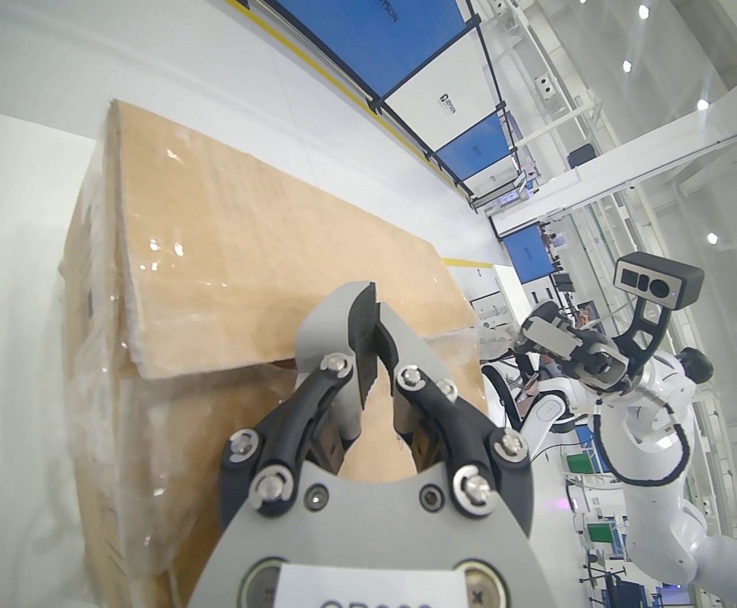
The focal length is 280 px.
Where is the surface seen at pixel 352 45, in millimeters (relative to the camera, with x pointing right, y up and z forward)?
(-190, 2014, 2039)

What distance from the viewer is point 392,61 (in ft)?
7.460

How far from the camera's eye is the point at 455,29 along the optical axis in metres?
2.107

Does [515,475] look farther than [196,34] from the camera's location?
No

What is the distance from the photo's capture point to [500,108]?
10.550ft

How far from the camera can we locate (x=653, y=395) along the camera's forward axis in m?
0.273

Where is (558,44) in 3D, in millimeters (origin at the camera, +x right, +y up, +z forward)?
(3920, 5646, 5393)

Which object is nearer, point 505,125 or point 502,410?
point 502,410

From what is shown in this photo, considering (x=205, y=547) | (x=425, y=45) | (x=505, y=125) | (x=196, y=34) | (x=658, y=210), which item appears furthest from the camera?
(x=658, y=210)

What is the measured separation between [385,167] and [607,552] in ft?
23.340

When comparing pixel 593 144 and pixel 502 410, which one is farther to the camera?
pixel 593 144

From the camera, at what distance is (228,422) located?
10.0 cm

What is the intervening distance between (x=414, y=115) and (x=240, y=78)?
222.7cm

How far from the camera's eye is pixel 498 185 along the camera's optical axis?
5527mm

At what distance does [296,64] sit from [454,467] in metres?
2.439

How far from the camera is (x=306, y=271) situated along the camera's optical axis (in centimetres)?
14.8

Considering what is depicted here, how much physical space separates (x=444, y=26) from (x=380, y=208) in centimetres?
157.6

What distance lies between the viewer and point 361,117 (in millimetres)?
2388

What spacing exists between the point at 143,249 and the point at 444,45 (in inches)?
123.88

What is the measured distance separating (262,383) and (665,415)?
40.6 cm

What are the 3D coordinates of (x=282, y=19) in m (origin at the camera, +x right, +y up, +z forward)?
(-0.651, 1.967, 1.765)

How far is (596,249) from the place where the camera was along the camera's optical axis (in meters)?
6.435

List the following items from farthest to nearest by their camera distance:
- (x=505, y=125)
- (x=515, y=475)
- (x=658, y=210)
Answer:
(x=658, y=210) > (x=505, y=125) > (x=515, y=475)
